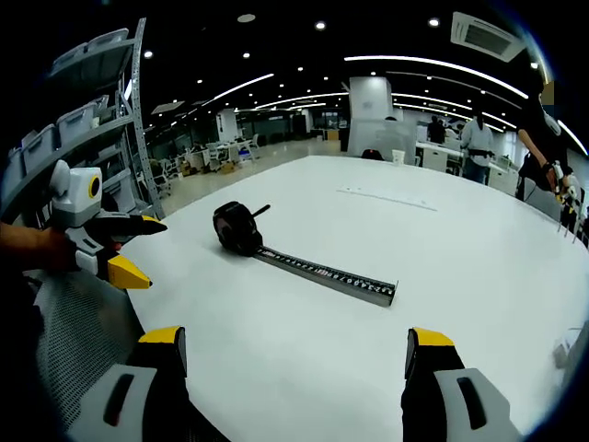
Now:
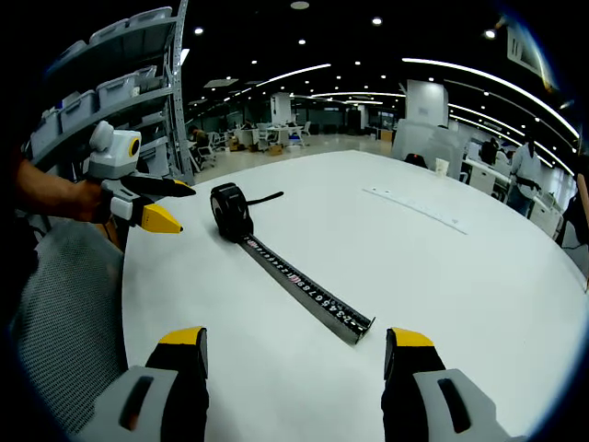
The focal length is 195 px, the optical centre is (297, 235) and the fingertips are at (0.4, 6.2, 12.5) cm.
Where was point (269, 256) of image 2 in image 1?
[289, 260]
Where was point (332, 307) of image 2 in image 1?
[362, 284]
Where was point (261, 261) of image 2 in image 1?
[285, 266]
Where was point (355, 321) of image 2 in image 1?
[384, 288]
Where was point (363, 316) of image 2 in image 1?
[388, 283]
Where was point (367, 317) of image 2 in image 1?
[391, 283]
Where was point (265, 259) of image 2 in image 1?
[287, 264]
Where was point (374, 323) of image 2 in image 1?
[397, 287]
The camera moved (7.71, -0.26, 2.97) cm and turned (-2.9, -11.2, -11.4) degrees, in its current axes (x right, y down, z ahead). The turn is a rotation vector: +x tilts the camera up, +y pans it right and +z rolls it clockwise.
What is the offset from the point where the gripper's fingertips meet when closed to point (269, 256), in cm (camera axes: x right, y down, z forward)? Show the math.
Same point in image 1: (289, 260)
Lens distortion: small
With the camera's turn undone = (289, 260) rotated by (2.9, 11.2, 11.4) degrees = (323, 252)
Disparity in x = 323 − 269 = 54 px
Pixels from centre = 323 − 297 = 26 px
Depth = (focal length × move right − pixels from centre × move ahead) / disparity = (195 × 7.71 − 26 × 2.97) / 54 = (1503.45 − 77.22) / 54 = 1426.23 / 54 = 26.4 cm
Right of the camera = (x − centre x) × depth / focal length = (269 − 297) × 26.4 / 195 = -3.8 cm
Down from the camera = (y − centre y) × depth / focal length = (256 − 235) × 26.4 / 195 = 2.8 cm
Offset = (right, down, depth) − fingertips = (-3.8, 2.8, 26.4) − (0.4, 6.2, 12.5) = (-4.2, -3.4, 13.9) cm
Between the fingers? no
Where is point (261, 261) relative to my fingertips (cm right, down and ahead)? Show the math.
Same point in image 1: (285, 266)
Lens distortion: small
With the camera's turn undone = (285, 266) rotated by (2.9, 11.2, 11.4) degrees = (318, 257)
Disparity in x = 318 − 261 = 57 px
Pixels from centre = 318 − 297 = 21 px
Depth = (focal length × move right − pixels from centre × move ahead) / disparity = (195 × 7.71 − 21 × 2.97) / 57 = (1503.45 − 62.37) / 57 = 1441.08 / 57 = 25.3 cm
Right of the camera = (x − centre x) × depth / focal length = (261 − 297) × 25.3 / 195 = -4.7 cm
Down from the camera = (y − centre y) × depth / focal length = (261 − 235) × 25.3 / 195 = 3.4 cm
Offset = (right, down, depth) − fingertips = (-4.7, 3.4, 25.3) − (0.4, 6.2, 12.5) = (-5.1, -2.8, 12.8) cm
Between the fingers? no
